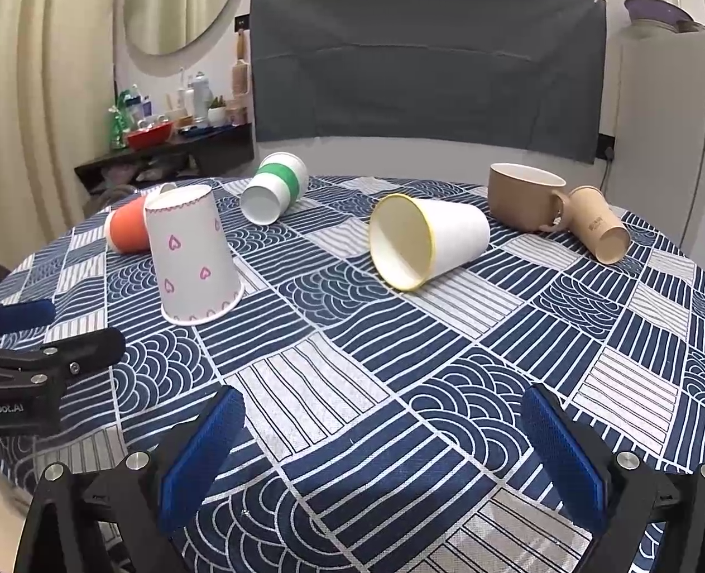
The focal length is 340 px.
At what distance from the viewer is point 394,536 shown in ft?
0.37

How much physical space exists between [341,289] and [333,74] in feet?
3.07

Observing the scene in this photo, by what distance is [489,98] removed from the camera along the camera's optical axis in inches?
34.29

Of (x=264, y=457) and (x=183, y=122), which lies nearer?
(x=264, y=457)

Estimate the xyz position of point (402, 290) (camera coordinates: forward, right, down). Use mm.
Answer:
(269, 40, 3)

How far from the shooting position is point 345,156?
1069 mm

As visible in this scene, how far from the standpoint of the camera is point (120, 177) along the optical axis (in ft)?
3.14

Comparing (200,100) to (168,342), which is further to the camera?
(200,100)

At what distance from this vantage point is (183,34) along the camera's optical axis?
90.0 cm

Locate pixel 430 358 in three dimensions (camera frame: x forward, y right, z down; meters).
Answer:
(0.208, 0.048, 0.045)

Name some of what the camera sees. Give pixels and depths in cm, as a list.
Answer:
- yellow-rimmed cup (427, 242): 25.5 cm
- matte tan mug (527, 197): 34.2 cm

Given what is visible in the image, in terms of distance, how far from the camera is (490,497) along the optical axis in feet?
0.41

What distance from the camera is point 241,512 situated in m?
0.12

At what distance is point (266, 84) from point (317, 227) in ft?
2.93

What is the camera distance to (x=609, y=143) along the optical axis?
832 mm

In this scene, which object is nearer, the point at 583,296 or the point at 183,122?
the point at 583,296

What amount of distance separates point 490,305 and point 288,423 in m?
0.17

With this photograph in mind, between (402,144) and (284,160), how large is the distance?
69.9 cm
